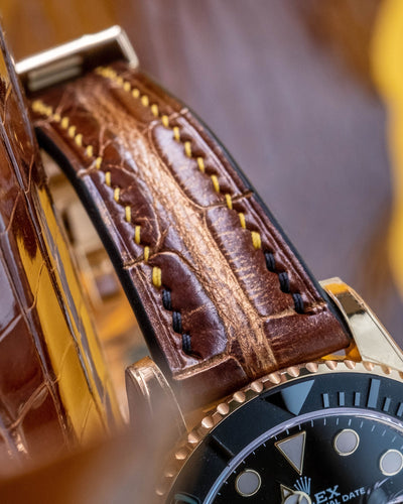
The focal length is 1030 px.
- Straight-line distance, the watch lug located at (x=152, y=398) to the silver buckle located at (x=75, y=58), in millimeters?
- 64 mm.
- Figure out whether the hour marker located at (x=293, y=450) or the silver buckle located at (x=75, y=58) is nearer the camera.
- The hour marker.
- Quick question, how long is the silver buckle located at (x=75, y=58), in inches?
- 0.7 in.
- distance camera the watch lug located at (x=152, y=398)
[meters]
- 0.118 m.
